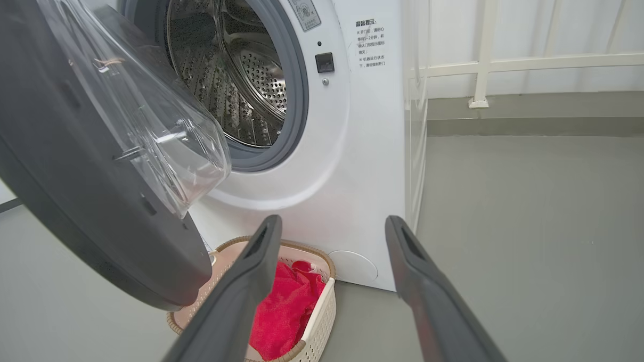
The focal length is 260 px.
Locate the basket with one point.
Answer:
(319, 314)

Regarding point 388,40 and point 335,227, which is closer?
point 388,40

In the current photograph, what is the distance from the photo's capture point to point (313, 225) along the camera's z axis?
1.607 feet

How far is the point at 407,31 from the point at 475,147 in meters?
0.835

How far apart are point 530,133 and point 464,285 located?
76.6cm

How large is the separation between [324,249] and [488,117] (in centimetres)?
88.0

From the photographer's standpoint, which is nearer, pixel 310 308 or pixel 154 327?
pixel 310 308

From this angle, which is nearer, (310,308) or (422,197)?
(310,308)

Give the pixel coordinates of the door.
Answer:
[63,175]

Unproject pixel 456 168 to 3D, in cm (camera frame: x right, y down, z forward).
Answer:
(45.4, -4.3, 88.4)

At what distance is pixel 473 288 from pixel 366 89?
460 mm

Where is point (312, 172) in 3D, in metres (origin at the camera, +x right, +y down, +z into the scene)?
(-0.017, -0.014, 0.441)

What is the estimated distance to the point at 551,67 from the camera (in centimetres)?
96.0

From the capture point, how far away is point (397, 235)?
8.9 centimetres

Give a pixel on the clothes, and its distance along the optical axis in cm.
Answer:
[287, 309], 41.1 cm

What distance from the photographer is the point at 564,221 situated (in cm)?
60.6

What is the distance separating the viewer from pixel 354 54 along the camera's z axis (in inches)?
11.80

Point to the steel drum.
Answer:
(239, 85)

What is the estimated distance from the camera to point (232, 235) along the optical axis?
2.036 feet

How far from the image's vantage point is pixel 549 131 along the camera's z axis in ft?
3.095

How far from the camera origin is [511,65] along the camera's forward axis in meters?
1.012
